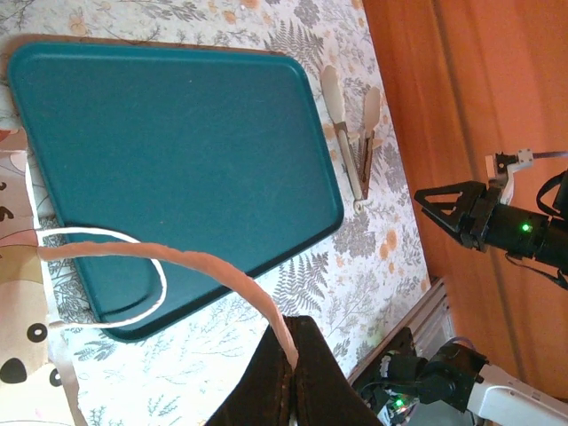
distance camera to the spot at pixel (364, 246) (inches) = 24
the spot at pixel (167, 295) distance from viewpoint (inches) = 13
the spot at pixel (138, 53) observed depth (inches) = 14
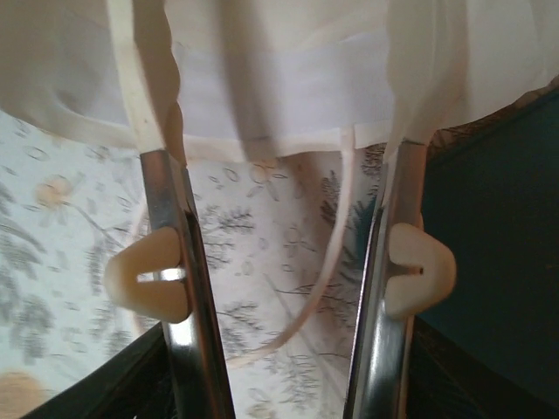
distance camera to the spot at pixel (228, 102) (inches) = 7
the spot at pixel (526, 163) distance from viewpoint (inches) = 7
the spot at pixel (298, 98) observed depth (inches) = 7
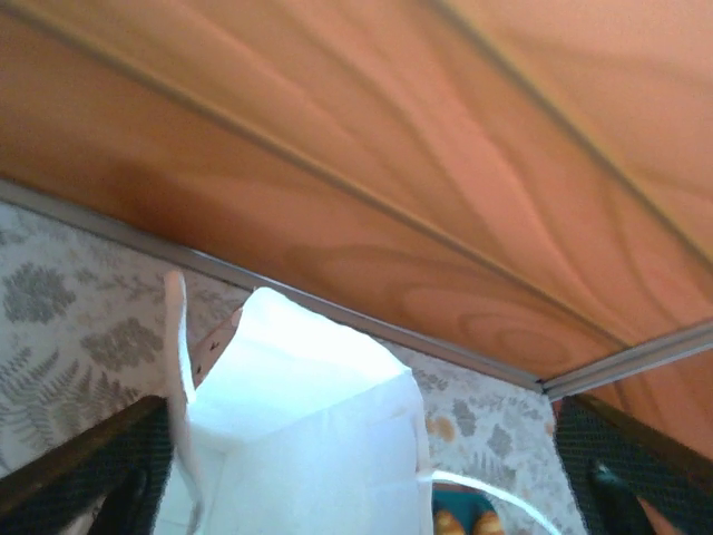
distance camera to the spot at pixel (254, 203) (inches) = 20
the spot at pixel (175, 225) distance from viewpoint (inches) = 21
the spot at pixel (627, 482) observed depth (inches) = 3
